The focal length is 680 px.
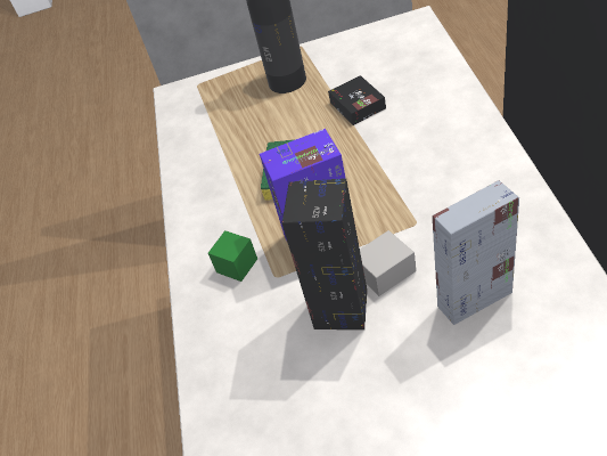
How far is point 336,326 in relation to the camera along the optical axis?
0.946m

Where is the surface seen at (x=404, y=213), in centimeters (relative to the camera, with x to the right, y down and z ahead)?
(15.6, -2.2, 107.4)

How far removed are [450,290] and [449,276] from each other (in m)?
0.027

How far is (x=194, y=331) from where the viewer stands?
3.264 ft

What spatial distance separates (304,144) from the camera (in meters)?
0.955

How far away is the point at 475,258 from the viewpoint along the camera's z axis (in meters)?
0.846

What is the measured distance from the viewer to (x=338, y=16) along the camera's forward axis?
1610mm

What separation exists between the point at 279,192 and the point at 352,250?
14.6cm

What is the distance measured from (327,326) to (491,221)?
270 mm

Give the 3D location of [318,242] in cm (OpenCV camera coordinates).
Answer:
(1.7, 1.7, 81.4)

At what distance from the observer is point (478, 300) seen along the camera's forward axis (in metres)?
0.914

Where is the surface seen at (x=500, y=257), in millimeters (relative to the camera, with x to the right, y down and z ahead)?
(244, 37, 871)

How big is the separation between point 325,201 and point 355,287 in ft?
0.439

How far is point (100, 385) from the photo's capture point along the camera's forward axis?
6.078 feet

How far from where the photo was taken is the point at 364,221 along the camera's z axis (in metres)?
1.078

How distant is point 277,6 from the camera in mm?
1207

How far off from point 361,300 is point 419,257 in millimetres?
140
